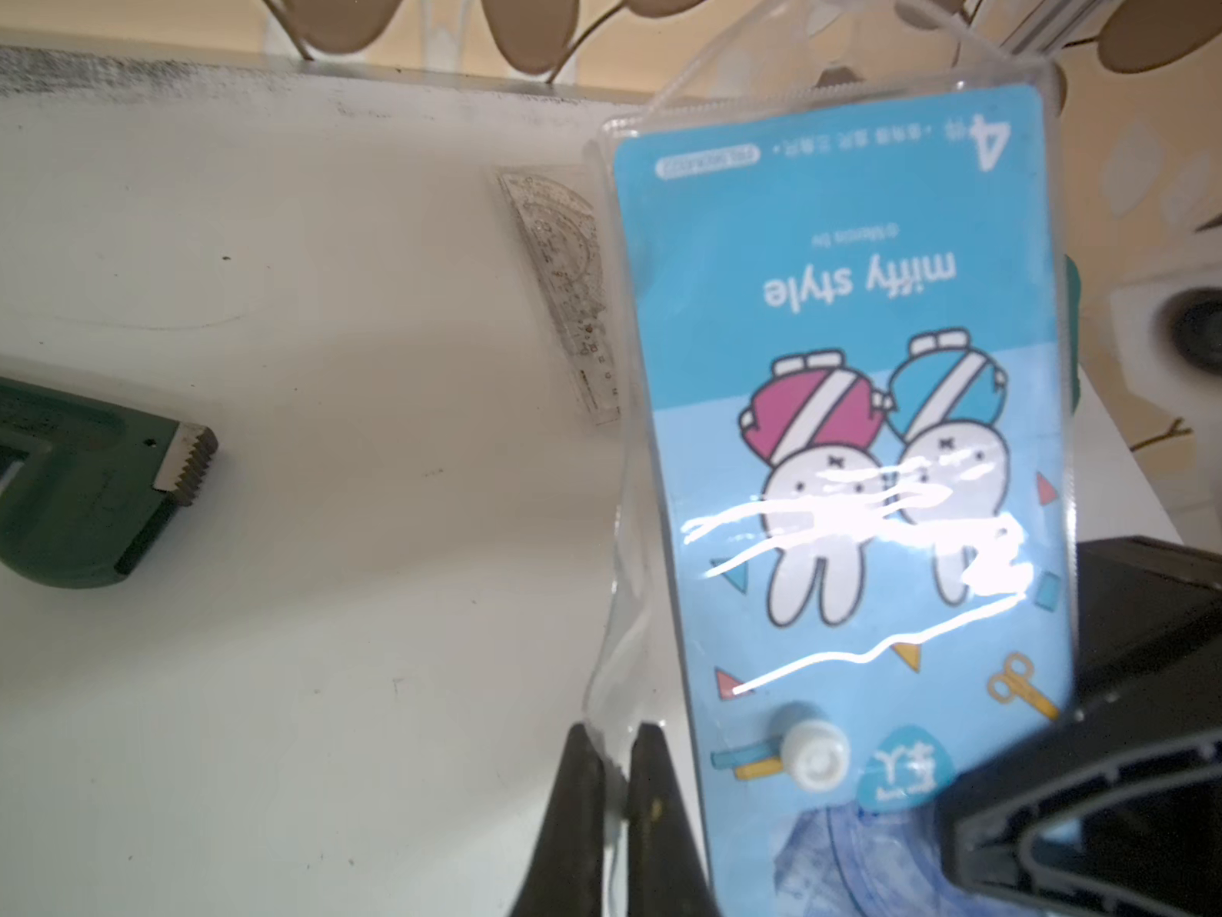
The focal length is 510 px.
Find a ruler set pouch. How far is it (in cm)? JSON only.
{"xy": [836, 258], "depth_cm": 9.0}
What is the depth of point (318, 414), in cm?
23.2
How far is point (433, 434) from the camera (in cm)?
24.9
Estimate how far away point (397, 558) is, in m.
0.225
